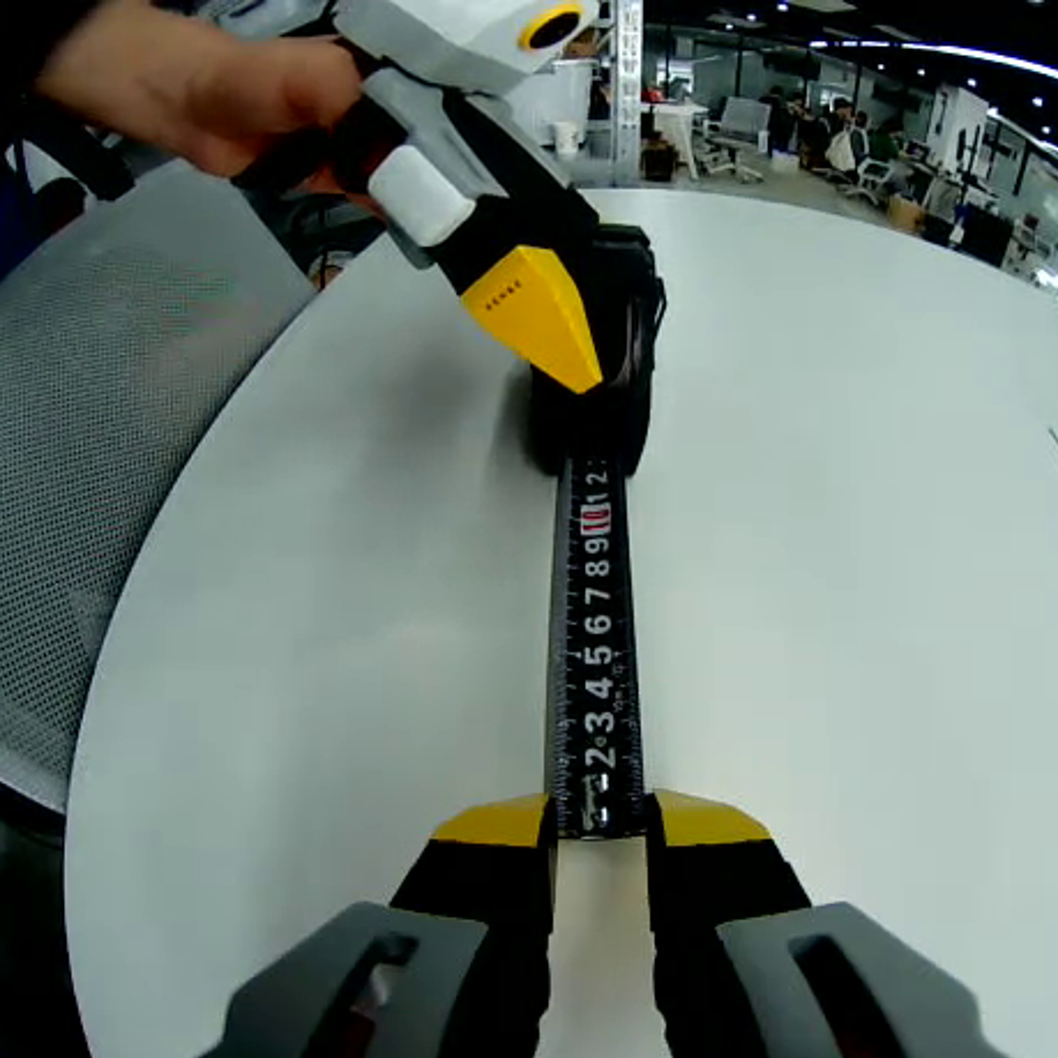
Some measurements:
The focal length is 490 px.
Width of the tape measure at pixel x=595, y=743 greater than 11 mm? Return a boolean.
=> true
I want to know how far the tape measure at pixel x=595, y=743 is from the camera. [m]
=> Roughly 0.119 m.
